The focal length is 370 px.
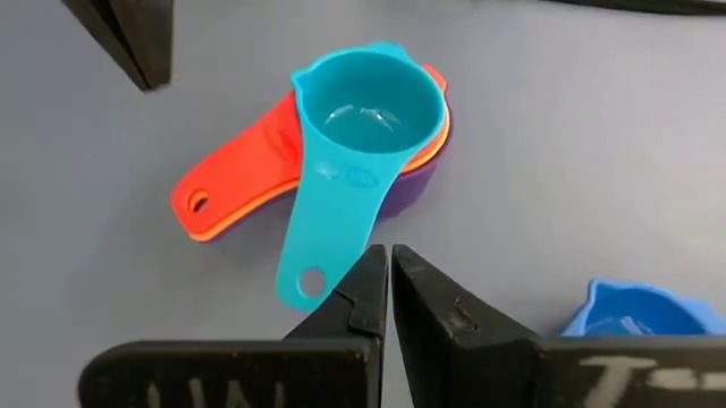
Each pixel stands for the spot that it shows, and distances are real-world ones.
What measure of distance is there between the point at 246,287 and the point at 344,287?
13.3cm

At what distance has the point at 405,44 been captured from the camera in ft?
1.006

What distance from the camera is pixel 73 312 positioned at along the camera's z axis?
7.19 inches

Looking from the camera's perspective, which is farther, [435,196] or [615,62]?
[615,62]

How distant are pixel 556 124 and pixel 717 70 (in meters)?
0.178

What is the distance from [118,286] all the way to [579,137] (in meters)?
0.311

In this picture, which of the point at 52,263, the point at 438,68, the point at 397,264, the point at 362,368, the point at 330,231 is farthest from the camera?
the point at 438,68

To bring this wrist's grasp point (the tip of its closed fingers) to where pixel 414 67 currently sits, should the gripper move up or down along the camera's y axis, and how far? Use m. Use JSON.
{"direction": "up", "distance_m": 0.088}

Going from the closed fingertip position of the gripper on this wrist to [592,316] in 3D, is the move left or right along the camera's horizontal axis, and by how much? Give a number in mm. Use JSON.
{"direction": "right", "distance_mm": 109}

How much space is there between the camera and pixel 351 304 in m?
0.070

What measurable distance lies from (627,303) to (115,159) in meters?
0.297

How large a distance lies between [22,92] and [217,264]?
0.635ft

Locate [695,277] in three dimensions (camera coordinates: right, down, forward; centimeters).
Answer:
(20.5, 4.4, 22.2)

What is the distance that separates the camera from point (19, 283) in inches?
7.38

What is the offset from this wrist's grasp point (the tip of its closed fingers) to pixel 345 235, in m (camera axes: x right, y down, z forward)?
(-0.016, -0.006, 0.045)

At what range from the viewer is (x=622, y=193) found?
24.9 cm

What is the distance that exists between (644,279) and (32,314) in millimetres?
333

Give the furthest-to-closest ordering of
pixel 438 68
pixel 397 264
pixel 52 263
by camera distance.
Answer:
pixel 438 68 > pixel 52 263 > pixel 397 264

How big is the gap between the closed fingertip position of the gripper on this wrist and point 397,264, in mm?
17

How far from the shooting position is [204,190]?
0.166 meters

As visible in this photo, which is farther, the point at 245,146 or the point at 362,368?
the point at 245,146

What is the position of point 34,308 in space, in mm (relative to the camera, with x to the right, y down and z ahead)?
(-160, 52, 182)

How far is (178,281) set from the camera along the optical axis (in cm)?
19.5

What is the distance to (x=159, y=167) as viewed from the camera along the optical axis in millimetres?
229

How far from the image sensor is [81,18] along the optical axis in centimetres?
15.7

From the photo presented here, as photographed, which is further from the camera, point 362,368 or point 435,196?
point 435,196

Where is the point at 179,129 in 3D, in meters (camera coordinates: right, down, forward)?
(-0.118, -0.049, 0.244)
